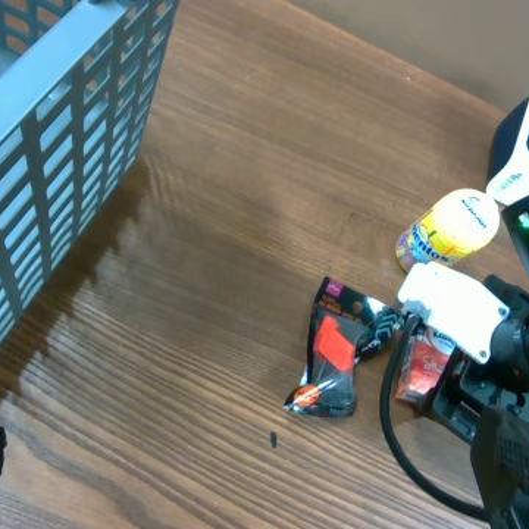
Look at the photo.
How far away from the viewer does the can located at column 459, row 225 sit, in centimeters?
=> 42.9 centimeters.
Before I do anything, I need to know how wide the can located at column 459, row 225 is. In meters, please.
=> 0.052 meters.
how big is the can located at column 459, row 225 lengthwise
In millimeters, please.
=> 106 millimeters.
